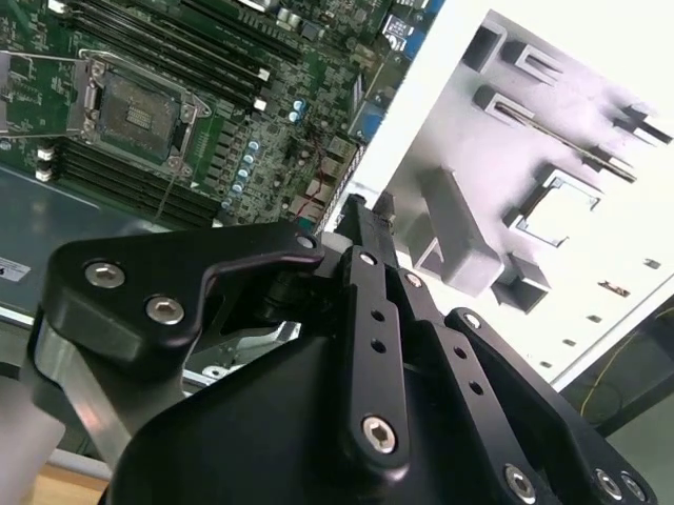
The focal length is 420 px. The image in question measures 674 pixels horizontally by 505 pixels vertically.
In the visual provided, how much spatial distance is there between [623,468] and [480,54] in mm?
283

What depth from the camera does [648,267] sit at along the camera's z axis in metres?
0.41

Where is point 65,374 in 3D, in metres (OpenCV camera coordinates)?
(-0.046, 0.021, 0.071)

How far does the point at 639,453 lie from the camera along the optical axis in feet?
5.46

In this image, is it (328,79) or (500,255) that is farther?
(500,255)

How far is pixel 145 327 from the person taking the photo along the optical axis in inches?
2.58

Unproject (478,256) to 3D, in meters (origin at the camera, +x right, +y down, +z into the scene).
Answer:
(0.084, 0.003, 0.244)

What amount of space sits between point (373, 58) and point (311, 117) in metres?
0.09

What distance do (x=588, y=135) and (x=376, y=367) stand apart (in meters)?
0.35

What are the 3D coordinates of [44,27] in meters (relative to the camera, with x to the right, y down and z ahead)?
(-0.212, -0.162, 0.301)

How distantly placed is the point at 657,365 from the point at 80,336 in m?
2.01

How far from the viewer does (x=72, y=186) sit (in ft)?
1.20

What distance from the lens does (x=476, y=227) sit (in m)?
0.27

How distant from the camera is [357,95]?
252mm

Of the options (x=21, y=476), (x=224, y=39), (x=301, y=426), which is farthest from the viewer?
(x=21, y=476)

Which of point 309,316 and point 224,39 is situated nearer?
point 309,316

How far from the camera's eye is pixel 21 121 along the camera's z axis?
0.34m

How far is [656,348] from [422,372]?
1.87 metres

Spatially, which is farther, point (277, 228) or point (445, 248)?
point (445, 248)

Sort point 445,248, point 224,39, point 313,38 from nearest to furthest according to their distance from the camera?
point 313,38, point 445,248, point 224,39

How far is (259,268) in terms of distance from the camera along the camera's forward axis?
97 mm

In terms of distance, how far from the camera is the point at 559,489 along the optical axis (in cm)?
8.1

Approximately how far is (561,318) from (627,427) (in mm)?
1745
